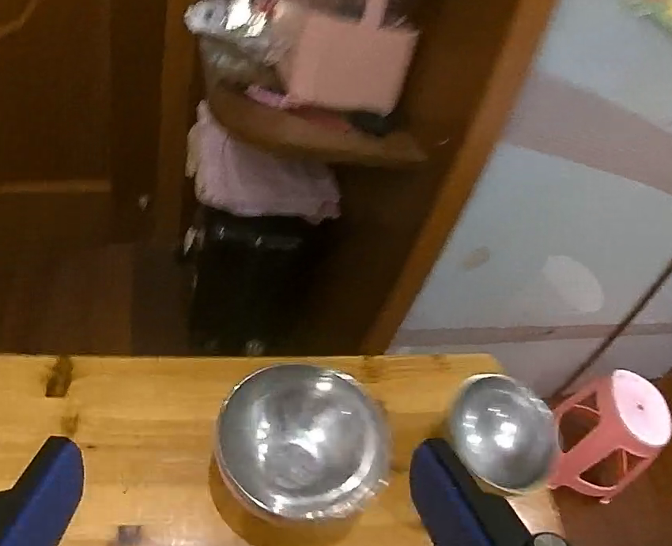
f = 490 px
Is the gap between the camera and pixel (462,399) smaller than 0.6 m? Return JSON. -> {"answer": true}
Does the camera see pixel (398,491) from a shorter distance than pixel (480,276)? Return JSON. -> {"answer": true}
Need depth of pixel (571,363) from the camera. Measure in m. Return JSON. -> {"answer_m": 1.288}
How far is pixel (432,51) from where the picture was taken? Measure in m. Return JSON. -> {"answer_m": 0.661}
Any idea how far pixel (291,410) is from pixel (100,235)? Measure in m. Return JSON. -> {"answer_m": 1.218}
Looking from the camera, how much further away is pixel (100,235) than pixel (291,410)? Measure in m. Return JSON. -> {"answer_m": 0.995}
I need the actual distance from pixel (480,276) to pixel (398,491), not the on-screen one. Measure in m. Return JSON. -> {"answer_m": 0.560}
